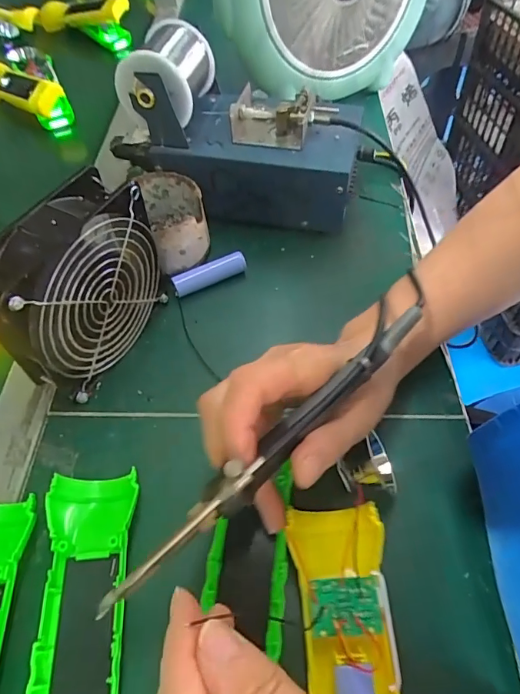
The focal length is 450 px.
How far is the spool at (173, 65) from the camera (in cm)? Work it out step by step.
Opposite edges: (182, 19), (182, 128)
Physical size parallel to the image plane ≈ 9.2 cm
Size in the image = 128 − 19 = 109 px
Depth = focal length × physical size ÷ size in the image = 450 × 9.2 ÷ 109 = 38.0 cm
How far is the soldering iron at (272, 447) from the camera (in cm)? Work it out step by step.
Opposite edges: (415, 279), (98, 618)
Physical size parallel to the image plane ≈ 21.8 cm
Size in the image = √((415 − 98)² + (618 − 279)²) = 464 px
Depth = focal length × physical size ÷ size in the image = 450 × 21.8 ÷ 464 = 21.1 cm
